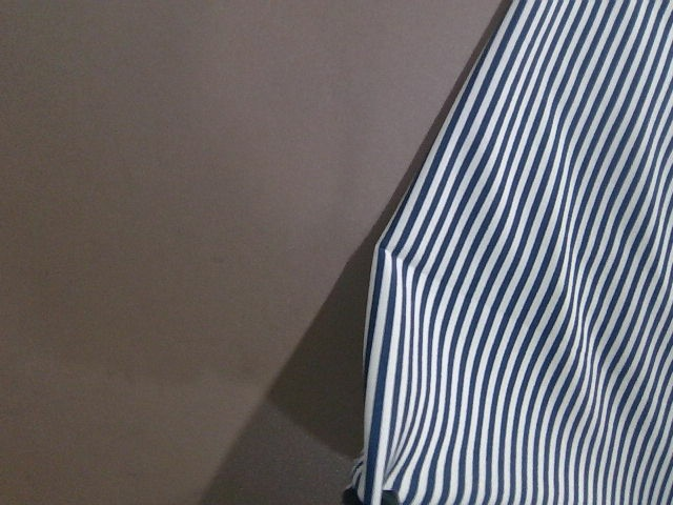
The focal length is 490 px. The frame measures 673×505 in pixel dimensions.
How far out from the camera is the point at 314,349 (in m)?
0.202

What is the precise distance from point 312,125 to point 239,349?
9.6cm

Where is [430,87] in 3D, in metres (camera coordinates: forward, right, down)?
(0.212, 0.041, -0.073)

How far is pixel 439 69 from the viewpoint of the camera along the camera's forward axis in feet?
0.698

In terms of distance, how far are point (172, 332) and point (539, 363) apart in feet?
0.513

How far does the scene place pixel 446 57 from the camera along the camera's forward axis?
213 mm

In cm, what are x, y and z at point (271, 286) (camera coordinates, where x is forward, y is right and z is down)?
(19.9, -2.6, 1.3)

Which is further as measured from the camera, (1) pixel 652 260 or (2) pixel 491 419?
(1) pixel 652 260

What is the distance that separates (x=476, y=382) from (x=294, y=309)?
0.083 metres

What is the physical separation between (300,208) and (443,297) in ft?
0.231

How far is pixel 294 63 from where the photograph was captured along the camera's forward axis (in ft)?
0.659

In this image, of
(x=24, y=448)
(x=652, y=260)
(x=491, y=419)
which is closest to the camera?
(x=24, y=448)

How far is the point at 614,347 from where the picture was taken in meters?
0.226

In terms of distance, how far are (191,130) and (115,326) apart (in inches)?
3.21

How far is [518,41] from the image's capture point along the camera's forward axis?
0.718 ft

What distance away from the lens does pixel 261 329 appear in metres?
0.198

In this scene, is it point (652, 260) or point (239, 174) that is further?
point (652, 260)

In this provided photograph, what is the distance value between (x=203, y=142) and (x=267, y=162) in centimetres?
2.6

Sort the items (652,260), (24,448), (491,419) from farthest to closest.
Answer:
(652,260)
(491,419)
(24,448)

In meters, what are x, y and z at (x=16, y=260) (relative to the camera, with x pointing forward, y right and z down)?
(0.181, -0.119, 0.002)

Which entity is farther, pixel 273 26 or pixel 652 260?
pixel 652 260

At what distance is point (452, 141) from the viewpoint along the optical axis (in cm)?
21.3

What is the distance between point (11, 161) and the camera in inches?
7.12
